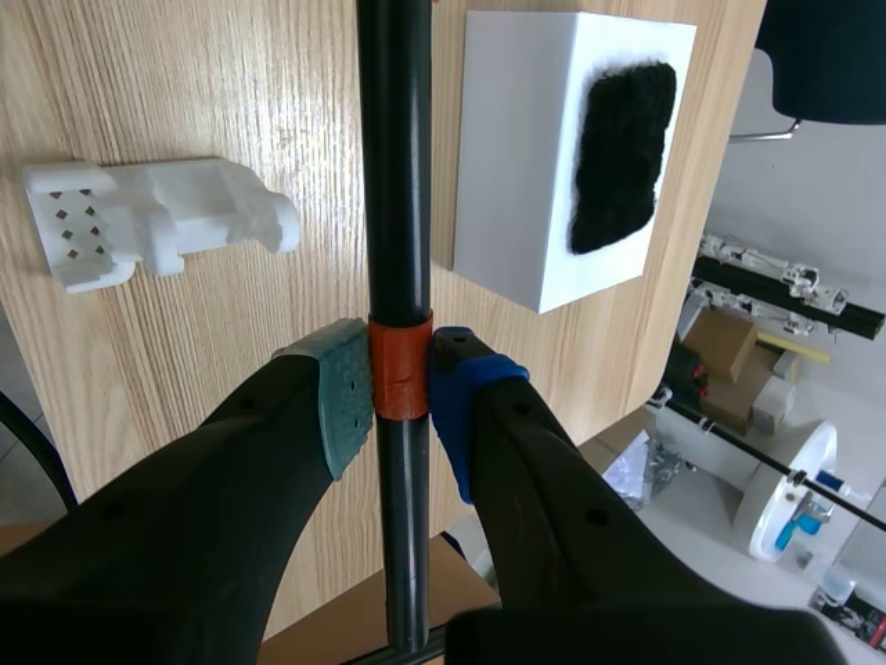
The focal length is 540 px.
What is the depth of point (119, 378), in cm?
25.5
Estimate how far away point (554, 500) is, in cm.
6.9
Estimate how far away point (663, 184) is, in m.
0.490
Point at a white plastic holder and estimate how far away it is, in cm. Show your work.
Position in the image: (152, 222)
Opposite edges: (36, 230), (293, 204)
Apparent size = sqrt((293 - 36)**2 + (230 - 204)**2) = 258 px
Actual size ~ 9.8 cm
Depth = focal length * actual size / apparent size = 540 * 9.8 / 258 = 20.5 cm
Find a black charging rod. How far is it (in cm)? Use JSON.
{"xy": [396, 209], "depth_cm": 10.5}
